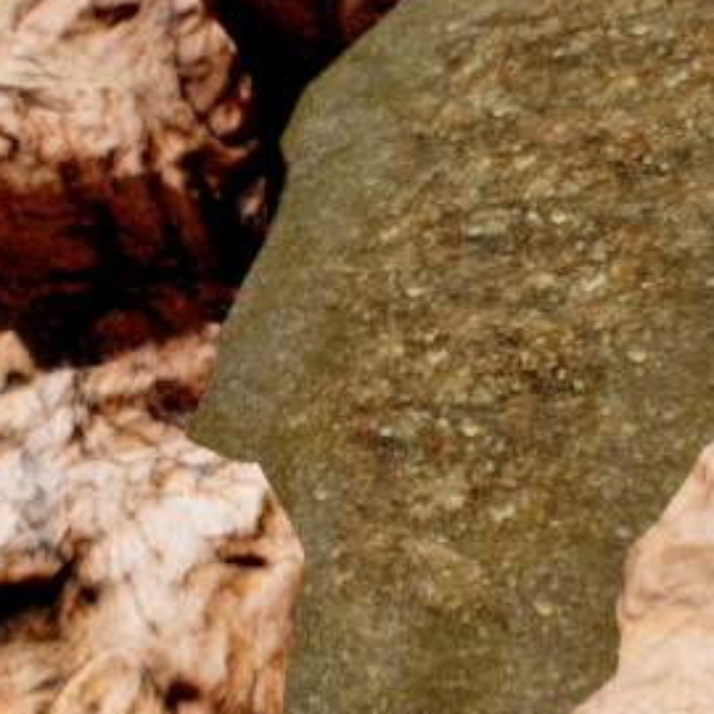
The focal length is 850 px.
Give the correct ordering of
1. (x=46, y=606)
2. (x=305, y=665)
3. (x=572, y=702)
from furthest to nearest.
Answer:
1. (x=46, y=606)
2. (x=305, y=665)
3. (x=572, y=702)

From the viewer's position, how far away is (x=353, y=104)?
13.6 m

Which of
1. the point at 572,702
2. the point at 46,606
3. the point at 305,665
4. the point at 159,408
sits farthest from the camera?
the point at 159,408

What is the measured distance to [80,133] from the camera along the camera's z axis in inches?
493

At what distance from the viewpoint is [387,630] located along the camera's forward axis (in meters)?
10.4

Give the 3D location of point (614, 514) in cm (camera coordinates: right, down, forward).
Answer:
(276, 165, 964)

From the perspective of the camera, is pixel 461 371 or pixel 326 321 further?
pixel 326 321

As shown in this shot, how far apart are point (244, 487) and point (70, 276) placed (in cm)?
443

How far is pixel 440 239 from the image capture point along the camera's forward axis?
1188cm

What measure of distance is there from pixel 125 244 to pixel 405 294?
14.9ft

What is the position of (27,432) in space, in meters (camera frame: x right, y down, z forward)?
(-4.87, 1.06, 12.32)

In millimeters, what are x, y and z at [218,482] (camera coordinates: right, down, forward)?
(-1948, 1673, 11777)

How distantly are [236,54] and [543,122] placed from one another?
5.13 m

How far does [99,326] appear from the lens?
42.5 feet

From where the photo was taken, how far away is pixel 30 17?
1495 centimetres

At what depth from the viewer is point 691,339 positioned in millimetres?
9828

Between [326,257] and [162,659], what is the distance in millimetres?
5876

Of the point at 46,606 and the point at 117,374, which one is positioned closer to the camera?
the point at 46,606

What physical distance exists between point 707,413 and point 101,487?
7748mm

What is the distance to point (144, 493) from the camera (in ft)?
38.4

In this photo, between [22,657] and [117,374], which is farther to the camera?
[117,374]

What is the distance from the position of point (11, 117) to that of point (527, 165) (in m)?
7.84

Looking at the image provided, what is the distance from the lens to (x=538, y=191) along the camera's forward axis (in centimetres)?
1140
